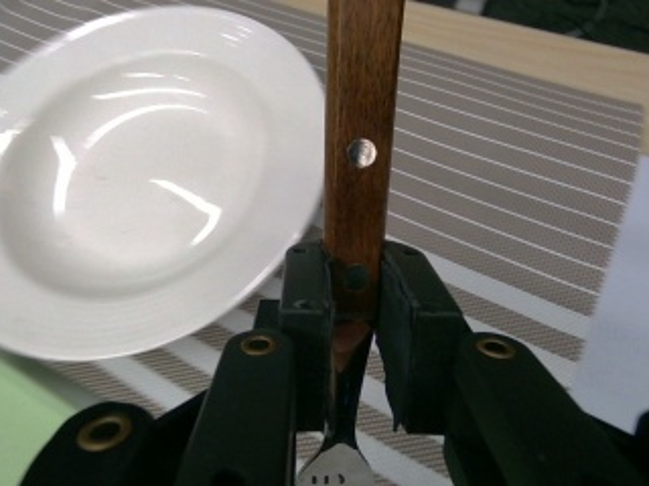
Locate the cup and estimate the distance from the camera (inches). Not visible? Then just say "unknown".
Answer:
unknown
Give me the range from the camera to the spot at pixel 483,19. Answer in inches.
Answer:
11.6 inches
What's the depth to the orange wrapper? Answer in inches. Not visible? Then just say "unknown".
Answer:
unknown
Check whether the distance from the camera to the spot at pixel 536,98 exceeds 5 inches. True or false?
Answer:
true
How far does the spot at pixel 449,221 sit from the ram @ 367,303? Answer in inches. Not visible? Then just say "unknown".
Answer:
unknown
